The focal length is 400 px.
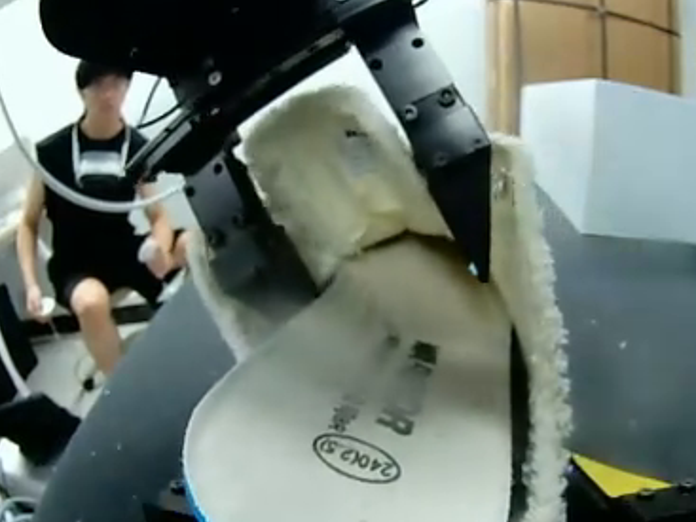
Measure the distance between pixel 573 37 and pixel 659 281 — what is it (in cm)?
135.8

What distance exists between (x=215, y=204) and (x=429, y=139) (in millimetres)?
75

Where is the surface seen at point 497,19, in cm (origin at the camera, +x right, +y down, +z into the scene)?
(46.8, -88.5, 117.9)

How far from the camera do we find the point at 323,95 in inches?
5.35

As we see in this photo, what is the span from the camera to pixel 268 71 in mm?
120

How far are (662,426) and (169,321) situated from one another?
28.4 cm

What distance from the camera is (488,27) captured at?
1.261 m

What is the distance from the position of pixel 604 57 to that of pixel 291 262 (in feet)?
5.117

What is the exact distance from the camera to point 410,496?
0.210 feet

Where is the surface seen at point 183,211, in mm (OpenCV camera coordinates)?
(-759, -242, 1725)

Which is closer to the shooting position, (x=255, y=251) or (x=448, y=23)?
(x=255, y=251)

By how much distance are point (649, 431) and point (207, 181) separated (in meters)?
0.194

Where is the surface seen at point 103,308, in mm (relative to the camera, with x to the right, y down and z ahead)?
(-747, 106, 1044)

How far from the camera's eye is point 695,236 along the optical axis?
28.2cm

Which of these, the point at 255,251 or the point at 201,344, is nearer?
the point at 255,251

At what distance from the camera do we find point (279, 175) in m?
0.145

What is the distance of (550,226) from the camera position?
34.0 centimetres

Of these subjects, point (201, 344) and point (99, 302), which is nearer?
point (201, 344)

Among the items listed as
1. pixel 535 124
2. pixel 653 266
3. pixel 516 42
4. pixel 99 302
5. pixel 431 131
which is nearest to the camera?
pixel 431 131

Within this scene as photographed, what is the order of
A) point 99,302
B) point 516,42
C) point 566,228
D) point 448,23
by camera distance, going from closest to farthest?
1. point 566,228
2. point 99,302
3. point 516,42
4. point 448,23

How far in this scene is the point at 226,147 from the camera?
0.137 m

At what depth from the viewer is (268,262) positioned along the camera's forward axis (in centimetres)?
13.6

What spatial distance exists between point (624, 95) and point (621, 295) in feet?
0.594
